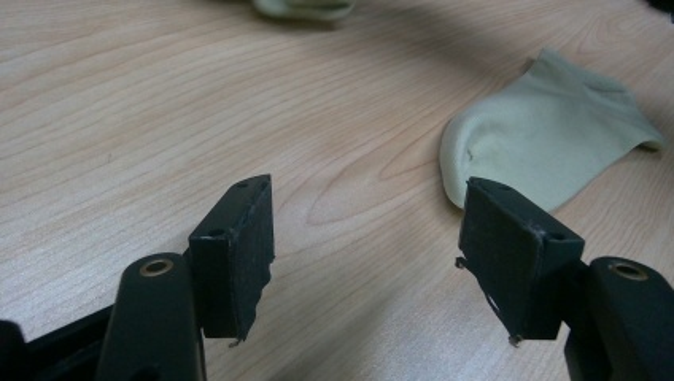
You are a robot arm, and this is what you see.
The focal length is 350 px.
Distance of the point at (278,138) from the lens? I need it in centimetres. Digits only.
14.9
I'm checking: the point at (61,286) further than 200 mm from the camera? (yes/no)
no
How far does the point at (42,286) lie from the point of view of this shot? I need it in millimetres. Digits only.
98
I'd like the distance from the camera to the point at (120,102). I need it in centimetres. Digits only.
14.0
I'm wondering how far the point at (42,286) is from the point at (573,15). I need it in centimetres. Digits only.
41.8
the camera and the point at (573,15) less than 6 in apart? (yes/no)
no
